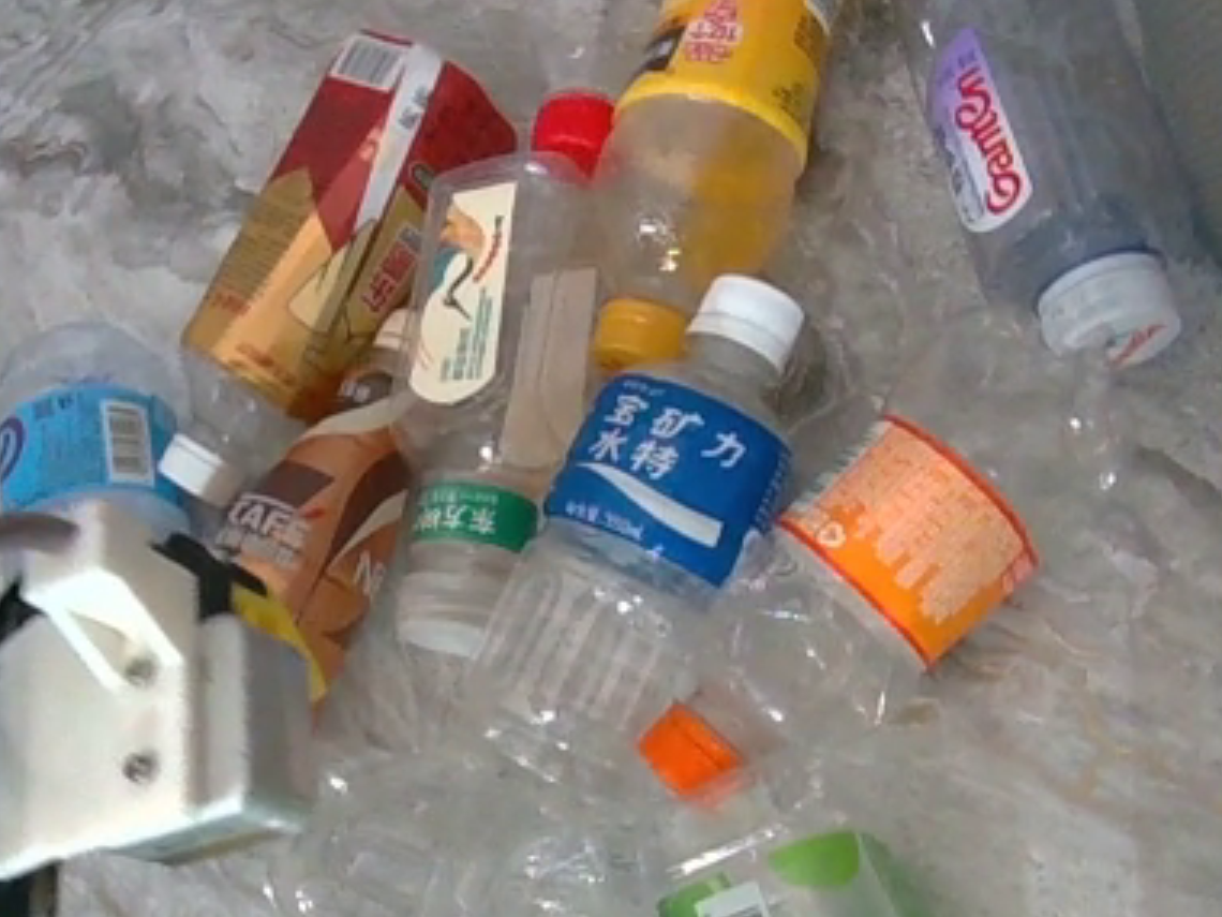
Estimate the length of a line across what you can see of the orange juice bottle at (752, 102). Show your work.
True span ~ 5.6 cm
Edge pixels: (641, 67), (813, 122)
Span in the image = sqrt((813 - 641)**2 + (122 - 67)**2) = 181 px
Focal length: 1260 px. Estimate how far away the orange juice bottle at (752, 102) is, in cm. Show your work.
Distance = focal length * true span / span in the image = 1260 * 5.6 / 181 = 39.0 cm
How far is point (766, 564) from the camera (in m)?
0.332
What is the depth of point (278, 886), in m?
0.444
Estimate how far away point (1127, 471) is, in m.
0.343
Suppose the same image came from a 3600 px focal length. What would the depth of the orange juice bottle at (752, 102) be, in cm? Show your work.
Distance = focal length * true span / span in the image = 3600 * 5.6 / 181 = 111.4 cm
